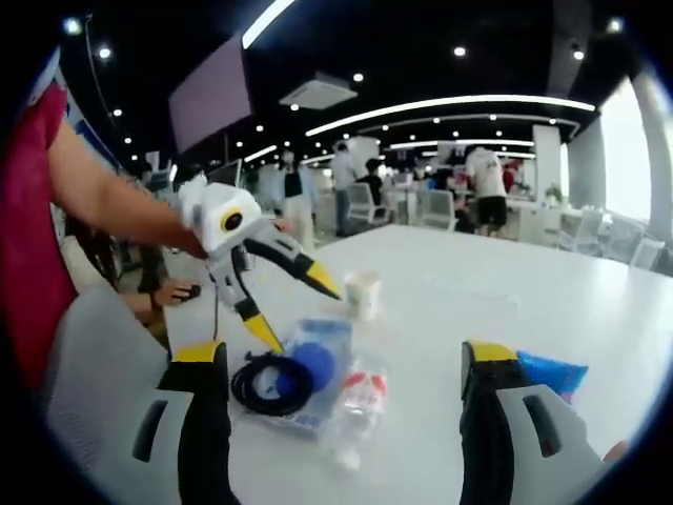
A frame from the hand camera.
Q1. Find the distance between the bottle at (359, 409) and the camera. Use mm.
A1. About 179 millimetres from the camera.

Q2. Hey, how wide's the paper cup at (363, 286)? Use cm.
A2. Just about 6 centimetres.

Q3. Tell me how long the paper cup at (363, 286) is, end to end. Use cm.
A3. around 9 centimetres

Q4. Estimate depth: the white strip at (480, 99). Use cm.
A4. About 268 centimetres.

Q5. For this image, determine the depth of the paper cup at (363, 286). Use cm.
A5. That's 39 centimetres.

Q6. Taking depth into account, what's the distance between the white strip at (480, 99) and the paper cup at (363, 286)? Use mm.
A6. About 4245 millimetres apart.

